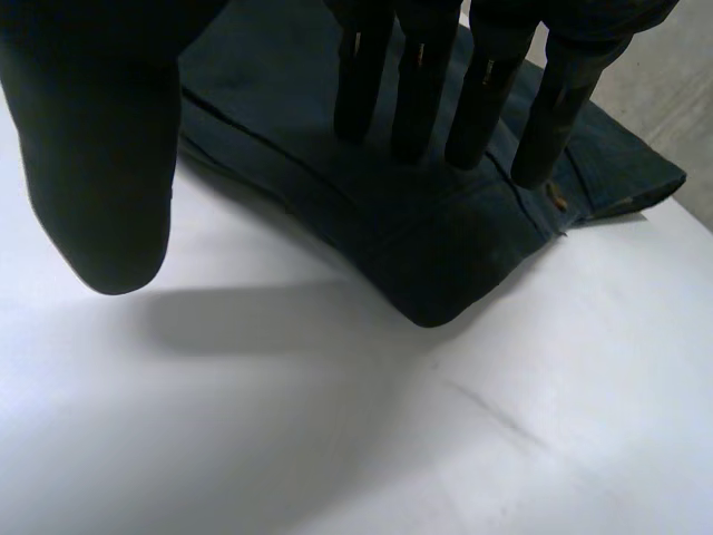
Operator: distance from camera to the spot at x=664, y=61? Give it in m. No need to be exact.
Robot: 0.54m
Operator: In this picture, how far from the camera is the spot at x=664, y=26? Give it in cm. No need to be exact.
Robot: 54cm
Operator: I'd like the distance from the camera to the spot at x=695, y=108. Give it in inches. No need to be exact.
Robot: 20in
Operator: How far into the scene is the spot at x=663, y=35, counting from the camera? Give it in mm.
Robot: 540mm
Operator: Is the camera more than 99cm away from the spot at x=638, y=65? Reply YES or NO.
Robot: NO
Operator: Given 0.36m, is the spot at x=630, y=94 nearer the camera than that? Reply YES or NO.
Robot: NO
